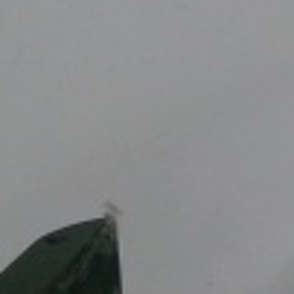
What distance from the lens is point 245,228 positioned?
0.18m

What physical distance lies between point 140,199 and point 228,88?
0.05 m

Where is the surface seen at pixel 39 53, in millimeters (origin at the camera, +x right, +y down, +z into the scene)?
(-36, -32, 240)

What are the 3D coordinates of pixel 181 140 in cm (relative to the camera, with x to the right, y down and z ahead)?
(1.2, -0.2, 20.8)

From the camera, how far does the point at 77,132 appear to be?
0.21m

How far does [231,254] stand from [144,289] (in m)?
0.03

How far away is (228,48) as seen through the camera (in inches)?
9.18

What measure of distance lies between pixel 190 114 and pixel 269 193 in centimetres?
4.1

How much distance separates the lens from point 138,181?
19.9cm

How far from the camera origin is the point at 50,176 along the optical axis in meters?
0.20

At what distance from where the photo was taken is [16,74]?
0.23 m

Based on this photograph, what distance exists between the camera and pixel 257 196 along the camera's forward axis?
191mm

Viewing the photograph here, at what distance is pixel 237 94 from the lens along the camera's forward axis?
0.716ft

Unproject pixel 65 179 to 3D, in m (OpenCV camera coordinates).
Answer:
(-0.024, 0.010, 0.204)

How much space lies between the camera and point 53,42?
24.4cm
